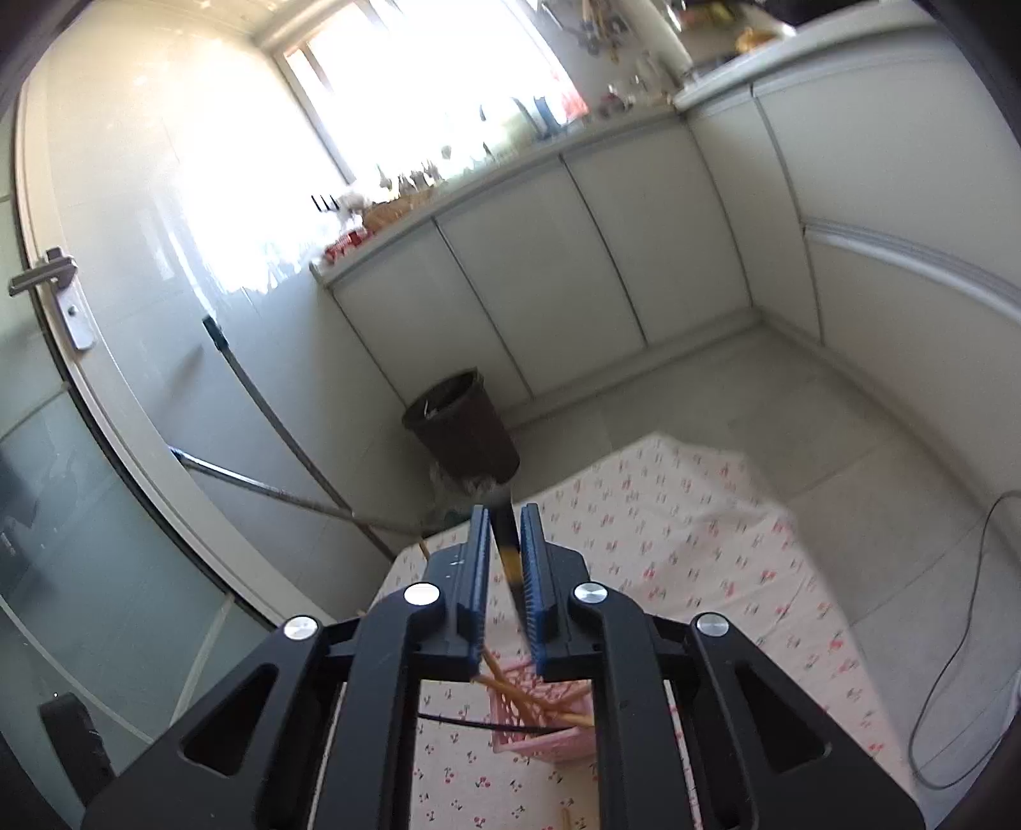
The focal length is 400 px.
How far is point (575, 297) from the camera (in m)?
1.102
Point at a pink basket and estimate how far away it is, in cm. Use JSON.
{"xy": [568, 744], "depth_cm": 21.9}
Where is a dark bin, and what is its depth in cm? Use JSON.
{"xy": [455, 419], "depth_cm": 100.3}
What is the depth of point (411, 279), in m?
1.093
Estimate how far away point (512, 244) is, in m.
1.033
